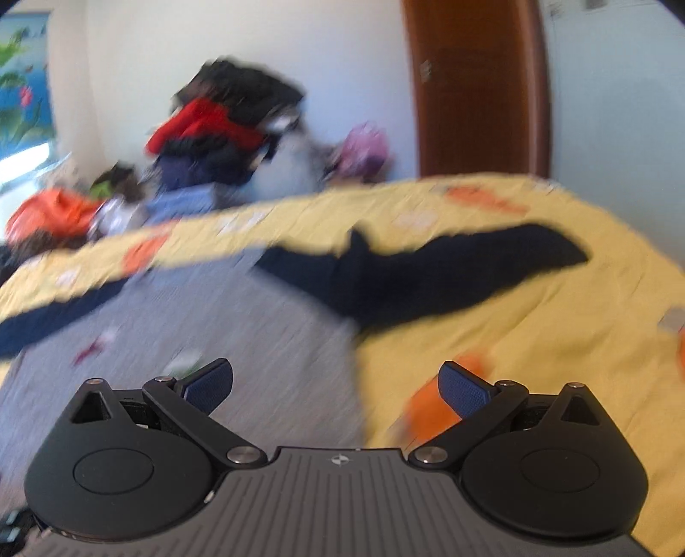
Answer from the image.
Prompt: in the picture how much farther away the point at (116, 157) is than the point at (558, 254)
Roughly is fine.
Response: 1871 mm.

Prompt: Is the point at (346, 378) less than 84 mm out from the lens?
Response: No.

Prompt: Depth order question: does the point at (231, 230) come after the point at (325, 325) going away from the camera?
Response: Yes.

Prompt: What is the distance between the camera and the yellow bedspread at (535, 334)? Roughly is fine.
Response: 215 mm.

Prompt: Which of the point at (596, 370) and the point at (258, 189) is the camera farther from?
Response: The point at (258, 189).

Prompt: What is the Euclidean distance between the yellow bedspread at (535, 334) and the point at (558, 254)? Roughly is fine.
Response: 141 mm.

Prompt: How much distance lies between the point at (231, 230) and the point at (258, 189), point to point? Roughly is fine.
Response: 1250 mm.

